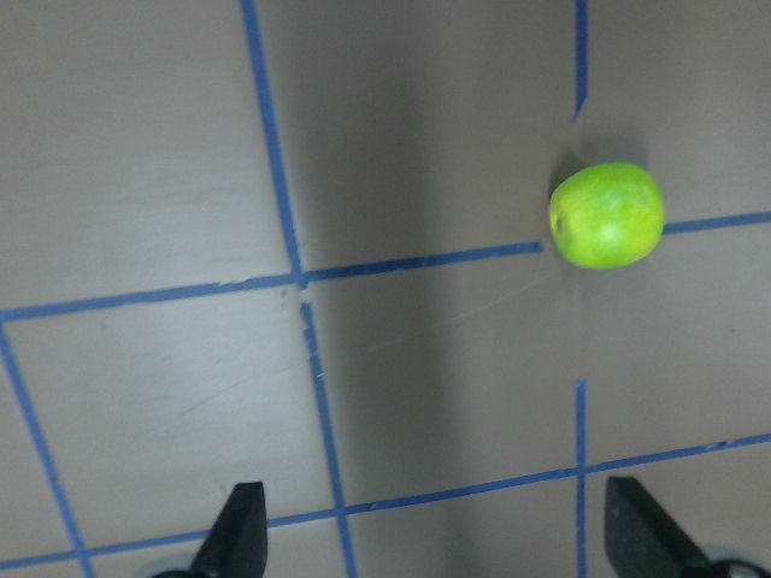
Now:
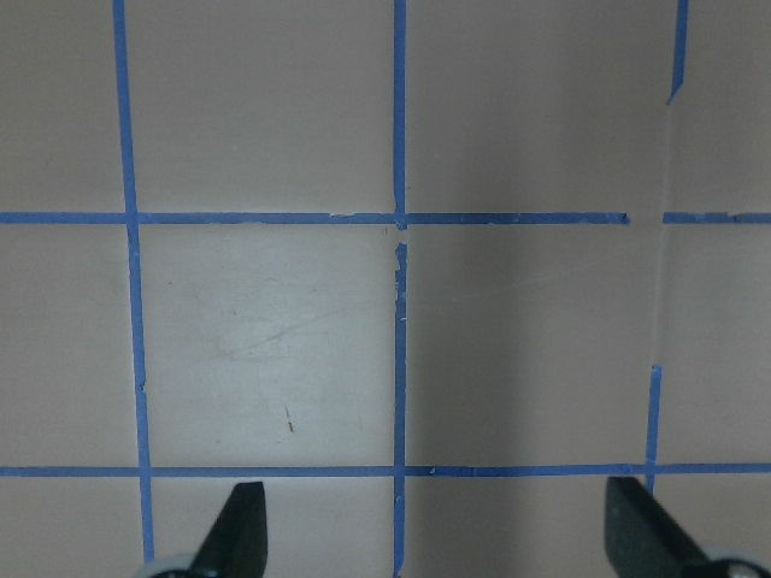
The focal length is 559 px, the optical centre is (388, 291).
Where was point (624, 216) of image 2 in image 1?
[536, 244]
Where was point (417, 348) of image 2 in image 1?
[338, 401]
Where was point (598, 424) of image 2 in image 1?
[527, 440]
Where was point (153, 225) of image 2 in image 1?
[21, 322]
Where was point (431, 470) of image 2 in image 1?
[372, 506]
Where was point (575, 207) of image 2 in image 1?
[486, 240]
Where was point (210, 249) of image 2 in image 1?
[94, 338]
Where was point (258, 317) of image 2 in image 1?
[164, 396]
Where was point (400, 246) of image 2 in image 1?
[304, 305]
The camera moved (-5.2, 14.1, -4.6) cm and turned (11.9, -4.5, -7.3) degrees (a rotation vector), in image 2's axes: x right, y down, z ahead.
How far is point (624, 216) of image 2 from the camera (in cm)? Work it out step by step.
In image 1: (536, 244)
Lens distortion: small
Corrected for the turn = (536, 244) rotated by (-11.9, 4.5, 7.3) degrees = (583, 383)
Shift in y = 383 - 216 = 167 px
Pixels from centre = 383 - 291 = 92 px
Depth = (focal length · move down - pixels from centre · move ahead) / shift = (559 · 14.1 - 92 · (-4.6)) / 167 = (7881.9 - (-423.2)) / 167 = 8305.1 / 167 = 49.7 cm
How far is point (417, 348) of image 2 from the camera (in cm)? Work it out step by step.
In image 1: (338, 401)
Lens distortion: small
Corrected for the turn = (338, 401) rotated by (-11.9, 4.5, 7.3) degrees = (358, 522)
Shift in y = 522 - 348 = 174 px
Pixels from centre = 522 - 291 = 231 px
Depth = (focal length · move down - pixels from centre · move ahead) / shift = (559 · 14.1 - 231 · (-4.6)) / 174 = (7881.9 - (-1062.6)) / 174 = 8944.5 / 174 = 51.4 cm
